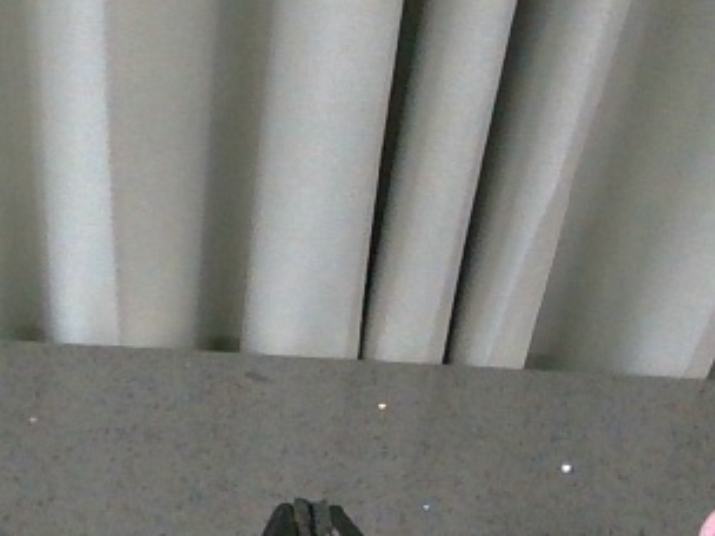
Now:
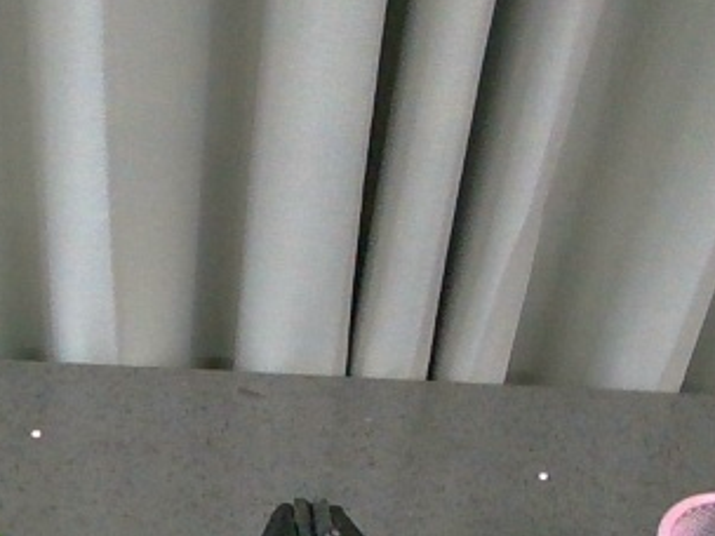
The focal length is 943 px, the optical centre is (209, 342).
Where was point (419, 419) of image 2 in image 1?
[435, 406]
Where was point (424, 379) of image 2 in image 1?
[440, 363]
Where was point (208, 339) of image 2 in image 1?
[214, 319]
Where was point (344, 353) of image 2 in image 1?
[357, 335]
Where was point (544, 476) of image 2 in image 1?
[567, 467]
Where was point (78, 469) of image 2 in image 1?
[77, 457]
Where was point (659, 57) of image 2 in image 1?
[698, 24]
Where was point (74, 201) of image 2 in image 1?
[73, 173]
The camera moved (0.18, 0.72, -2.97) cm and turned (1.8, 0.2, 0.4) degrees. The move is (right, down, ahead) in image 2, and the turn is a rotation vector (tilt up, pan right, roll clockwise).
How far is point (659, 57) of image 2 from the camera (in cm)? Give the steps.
Match in image 1: (698, 24)
Lens distortion: small
With the camera's turn undone = (698, 24) rotated by (-1.8, -0.2, -0.4) degrees = (687, 54)
Shift in x = 687 − 659 = 28 px
Pixels from centre = 687 − 209 = 478 px
Depth = (focal length × move right − pixels from centre × move ahead) ÷ shift = (943 × 0.18 − 478 × (-2.97)) ÷ 28 = (169.74 − (-1419.66)) ÷ 28 = 1589.4 ÷ 28 = 56.8 cm
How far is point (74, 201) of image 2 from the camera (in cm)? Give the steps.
Match in image 1: (73, 173)
Lens distortion: small
With the camera's turn undone = (73, 173) rotated by (-1.8, -0.2, -0.4) degrees = (69, 204)
Shift in x = 69 − 74 = -5 px, too small to triangulate
Estimated depth ≈ 59.4 cm
